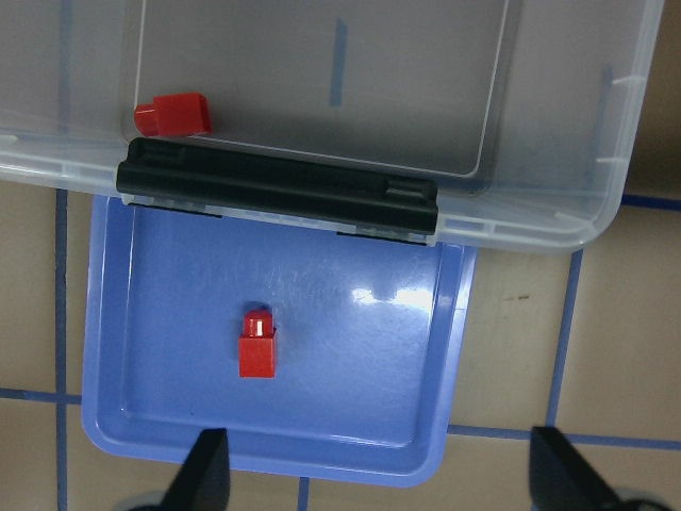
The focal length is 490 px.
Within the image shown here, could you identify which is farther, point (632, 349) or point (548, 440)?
point (632, 349)

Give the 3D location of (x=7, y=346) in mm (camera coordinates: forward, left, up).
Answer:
(465, 319, -87)

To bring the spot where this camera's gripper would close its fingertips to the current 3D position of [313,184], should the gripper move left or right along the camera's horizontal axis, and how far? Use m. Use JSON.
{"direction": "left", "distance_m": 0.030}

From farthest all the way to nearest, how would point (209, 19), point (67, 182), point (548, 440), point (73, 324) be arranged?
point (73, 324), point (209, 19), point (67, 182), point (548, 440)

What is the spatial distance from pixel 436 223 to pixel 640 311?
0.309m

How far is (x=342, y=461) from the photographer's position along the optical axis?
0.467 metres

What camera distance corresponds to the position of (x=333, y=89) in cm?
43.0

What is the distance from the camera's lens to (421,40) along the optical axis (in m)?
0.426

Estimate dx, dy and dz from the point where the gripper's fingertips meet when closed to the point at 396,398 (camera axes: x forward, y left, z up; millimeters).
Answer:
(318, -38, -81)

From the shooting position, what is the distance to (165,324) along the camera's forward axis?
0.462 m

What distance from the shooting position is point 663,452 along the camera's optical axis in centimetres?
49.6

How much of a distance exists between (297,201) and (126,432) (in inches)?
12.71

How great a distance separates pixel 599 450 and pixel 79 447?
0.517 m

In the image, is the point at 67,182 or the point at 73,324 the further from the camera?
the point at 73,324

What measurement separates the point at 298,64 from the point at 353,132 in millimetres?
75

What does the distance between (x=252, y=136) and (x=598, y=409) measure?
42.4 cm

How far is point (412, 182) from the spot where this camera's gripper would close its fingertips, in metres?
0.163

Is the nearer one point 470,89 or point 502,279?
point 470,89

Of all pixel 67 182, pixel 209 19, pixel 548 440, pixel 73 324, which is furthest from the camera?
pixel 73 324

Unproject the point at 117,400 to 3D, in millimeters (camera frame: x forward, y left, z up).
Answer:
(466, 216, -138)

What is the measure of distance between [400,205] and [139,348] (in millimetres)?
315

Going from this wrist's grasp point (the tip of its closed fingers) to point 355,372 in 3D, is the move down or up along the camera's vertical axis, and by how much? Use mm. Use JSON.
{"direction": "down", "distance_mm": 54}

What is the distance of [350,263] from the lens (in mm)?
458

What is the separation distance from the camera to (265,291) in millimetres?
460

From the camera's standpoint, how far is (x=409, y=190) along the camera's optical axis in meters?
0.283

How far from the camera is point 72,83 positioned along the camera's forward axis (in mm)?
425

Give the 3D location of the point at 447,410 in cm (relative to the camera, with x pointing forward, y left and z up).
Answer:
(45.7, -9.5, -14.4)
